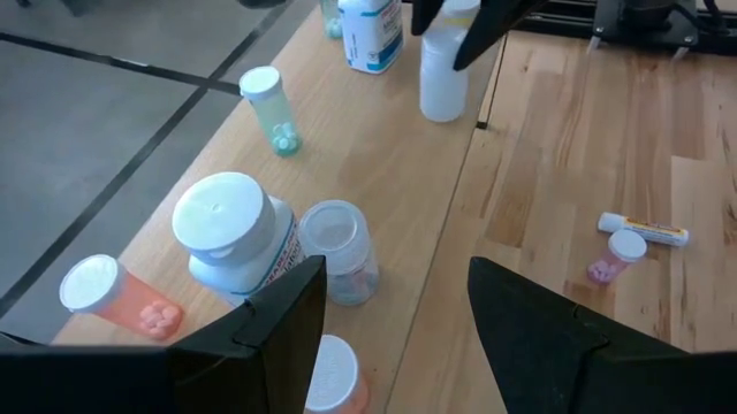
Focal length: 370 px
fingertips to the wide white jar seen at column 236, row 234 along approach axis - 1.6 inches
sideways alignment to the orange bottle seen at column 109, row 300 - left: 5.1 inches
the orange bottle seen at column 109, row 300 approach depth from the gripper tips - 1.9 inches
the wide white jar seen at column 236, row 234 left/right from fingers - left: 2.5 inches
